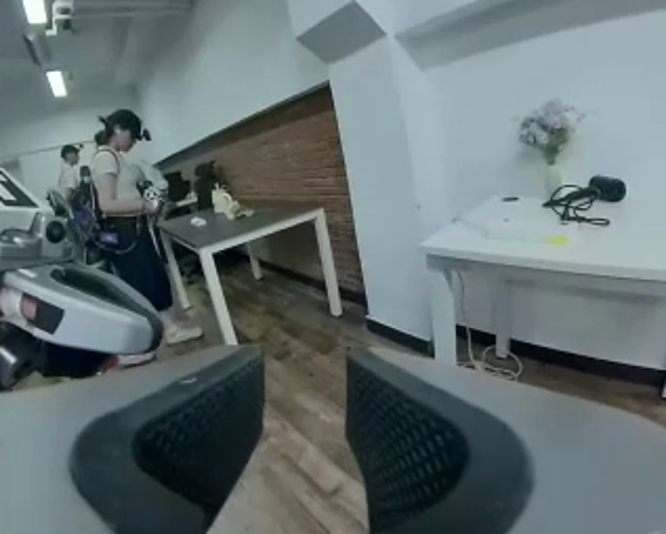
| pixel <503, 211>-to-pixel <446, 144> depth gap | 0.29 m |
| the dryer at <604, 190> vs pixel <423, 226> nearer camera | The dryer at <604, 190> |
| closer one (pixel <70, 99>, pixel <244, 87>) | Pixel <244, 87> |
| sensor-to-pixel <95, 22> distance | 2.46 m |
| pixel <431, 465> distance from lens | 0.08 m |
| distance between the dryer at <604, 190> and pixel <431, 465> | 1.19 m |
